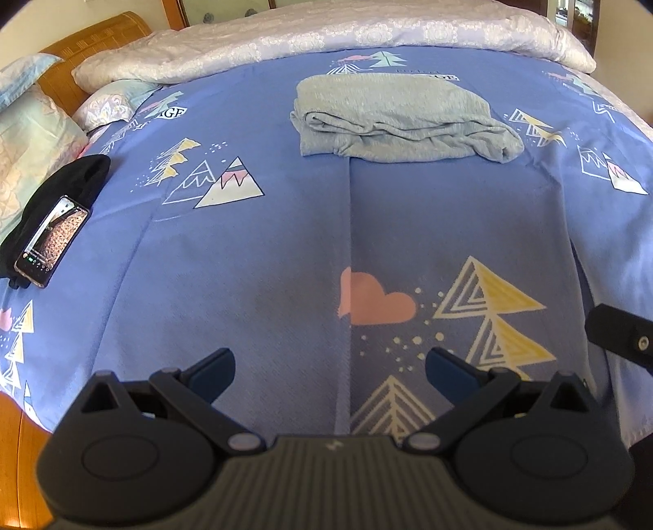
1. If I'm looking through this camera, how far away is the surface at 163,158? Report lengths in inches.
16.7in
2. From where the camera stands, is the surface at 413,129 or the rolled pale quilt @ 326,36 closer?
the surface at 413,129
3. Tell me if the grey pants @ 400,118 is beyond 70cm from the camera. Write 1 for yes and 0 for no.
0
